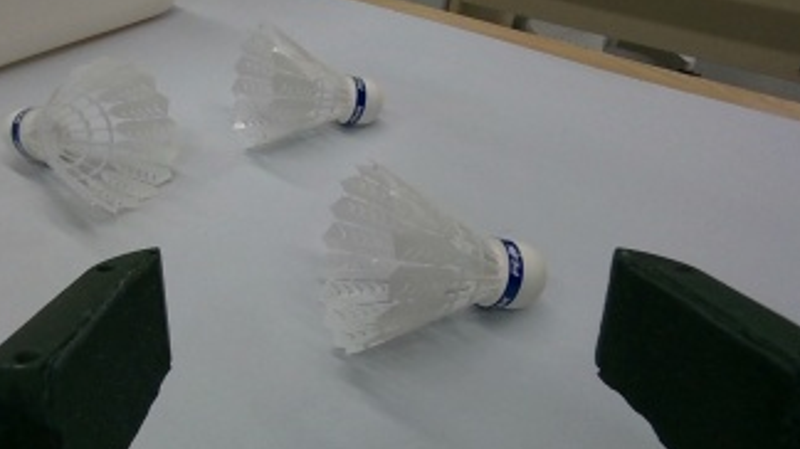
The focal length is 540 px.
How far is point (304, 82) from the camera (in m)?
0.262
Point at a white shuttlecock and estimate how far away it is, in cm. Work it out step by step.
Location: (97, 134)
Edge pixels: (62, 85), (144, 199)
Span in pixels = √((144 - 62)² + (199 - 85)²) = 140 px
Real span ≈ 6.0 cm
Distance from the camera = focal length × real span / span in pixels = 540 × 6.0 / 140 = 23.1 cm
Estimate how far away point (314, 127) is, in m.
0.303
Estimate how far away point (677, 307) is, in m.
0.081
